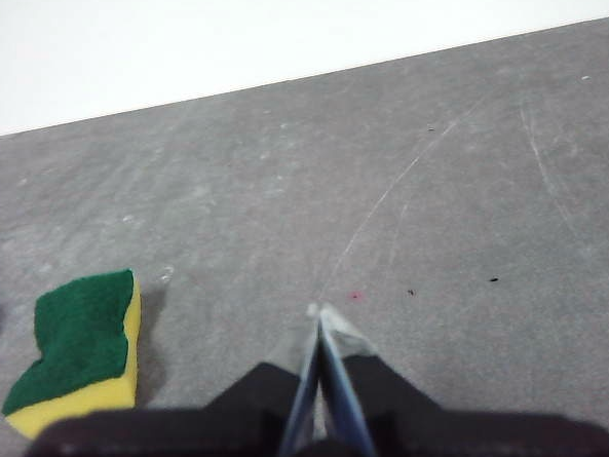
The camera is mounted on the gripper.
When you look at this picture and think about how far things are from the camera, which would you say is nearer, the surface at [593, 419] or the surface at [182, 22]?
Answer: the surface at [593, 419]
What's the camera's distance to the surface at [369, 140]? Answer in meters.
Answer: roughly 0.509 metres
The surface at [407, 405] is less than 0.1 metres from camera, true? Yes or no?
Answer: yes
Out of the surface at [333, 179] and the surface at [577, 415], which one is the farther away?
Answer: the surface at [333, 179]
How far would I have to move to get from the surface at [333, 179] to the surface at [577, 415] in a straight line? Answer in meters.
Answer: roughly 0.294 metres
